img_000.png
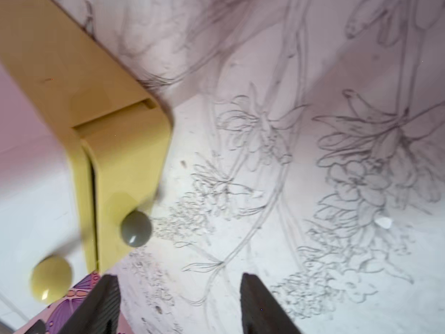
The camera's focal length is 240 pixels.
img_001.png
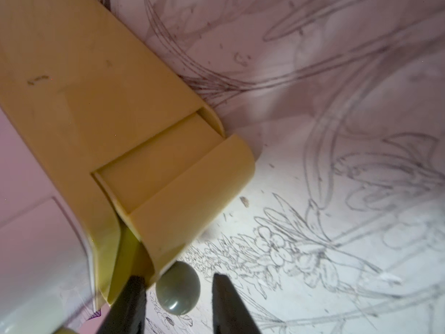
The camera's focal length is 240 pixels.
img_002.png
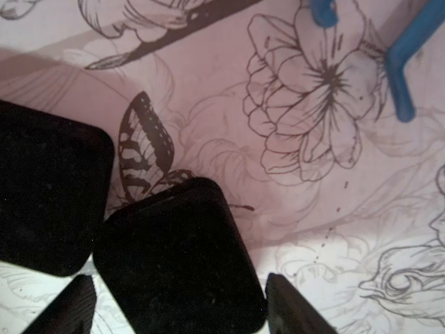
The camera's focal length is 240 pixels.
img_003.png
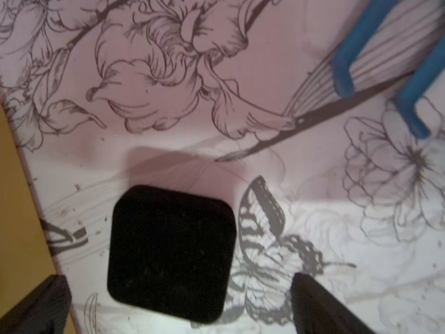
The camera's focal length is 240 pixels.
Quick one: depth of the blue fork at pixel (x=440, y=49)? roughly 0.115 meters
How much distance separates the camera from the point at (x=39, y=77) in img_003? roughly 0.114 meters
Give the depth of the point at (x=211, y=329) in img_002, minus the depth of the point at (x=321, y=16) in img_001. 0.026 meters
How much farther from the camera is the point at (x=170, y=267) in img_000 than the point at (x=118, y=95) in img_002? 0.202 meters
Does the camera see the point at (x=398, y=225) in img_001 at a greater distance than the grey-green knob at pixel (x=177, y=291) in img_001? no
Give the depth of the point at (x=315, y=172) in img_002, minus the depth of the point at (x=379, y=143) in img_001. 0.021 meters
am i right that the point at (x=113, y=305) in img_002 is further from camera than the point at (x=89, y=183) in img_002 yes
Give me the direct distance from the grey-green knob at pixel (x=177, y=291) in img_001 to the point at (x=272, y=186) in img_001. roughly 0.078 meters
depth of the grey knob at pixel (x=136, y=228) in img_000 roughly 0.200 meters
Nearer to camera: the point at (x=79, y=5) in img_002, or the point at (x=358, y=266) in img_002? the point at (x=79, y=5) in img_002
